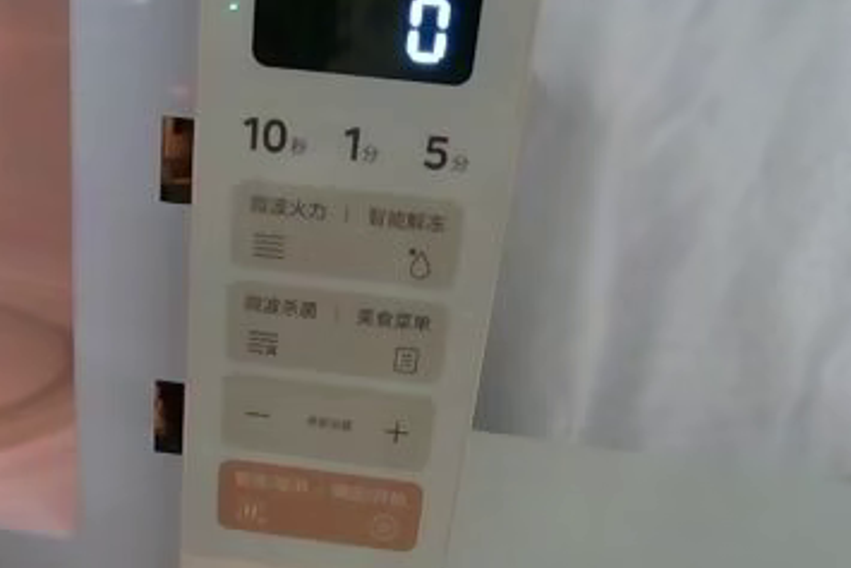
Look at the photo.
How much jaw opening does the button @ (372, 336) require? Round it.
Approximately 2 cm
The button @ (372, 336) length? Round it.
Approximately 6 cm
